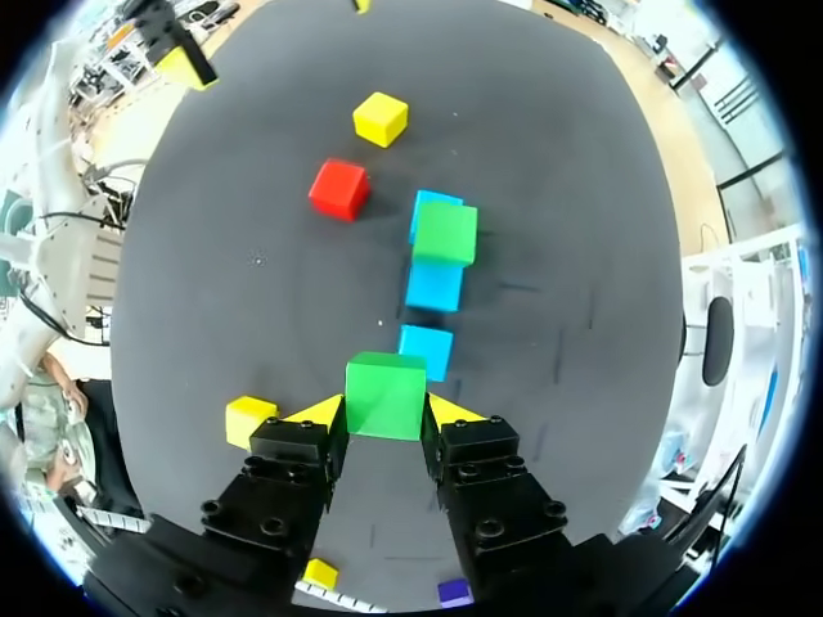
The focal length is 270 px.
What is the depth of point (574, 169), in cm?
19.3
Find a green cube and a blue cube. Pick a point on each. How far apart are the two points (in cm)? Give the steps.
Green cube: pixel (383, 382), depth: about 9.9 cm
Blue cube: pixel (430, 343), depth: about 15.5 cm
Difference across the image: about 2.5 cm
Depth difference = 15.5 - 9.9 = 5.6 cm
Straight-line distance = sqrt(difference across the image^2 + depth difference^2) = sqrt(2.5^2 + 5.6^2) = 6.1 cm
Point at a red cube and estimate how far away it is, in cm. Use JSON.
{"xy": [338, 193], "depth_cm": 16.3}
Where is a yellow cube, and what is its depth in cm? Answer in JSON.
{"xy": [381, 116], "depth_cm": 16.6}
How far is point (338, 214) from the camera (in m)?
0.182
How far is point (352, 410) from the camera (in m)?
0.099
